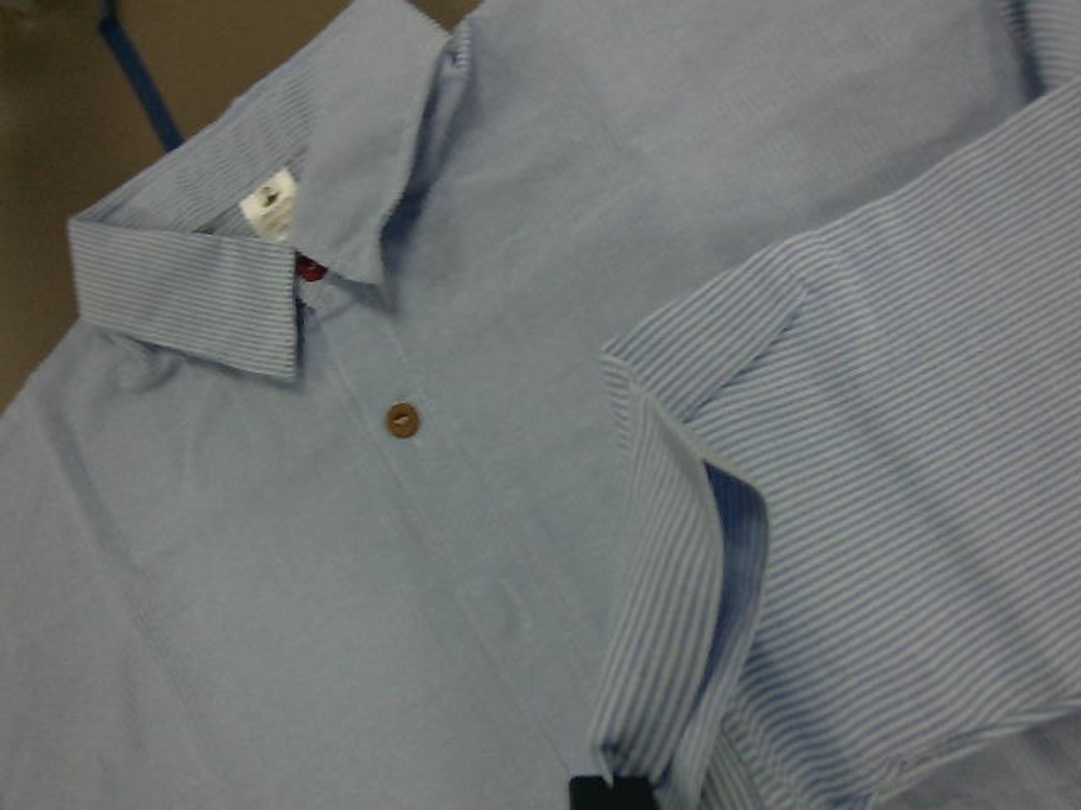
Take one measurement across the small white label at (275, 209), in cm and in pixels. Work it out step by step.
Physical span ≈ 2.2 cm
Opposite edges: (253, 226), (294, 196)
Span in pixels = √((294 - 253)² + (226 - 196)²) = 51 px
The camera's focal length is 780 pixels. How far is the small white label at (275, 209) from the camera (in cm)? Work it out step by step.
Distance = focal length × physical span / span in pixels = 780 × 2.2 / 51 = 33.6 cm
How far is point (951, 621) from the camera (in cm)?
22.2
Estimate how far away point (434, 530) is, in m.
0.292
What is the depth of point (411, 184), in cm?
29.8
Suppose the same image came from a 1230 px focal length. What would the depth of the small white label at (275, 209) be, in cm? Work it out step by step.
Distance = focal length × physical span / span in pixels = 1230 × 2.2 / 51 = 53.1 cm
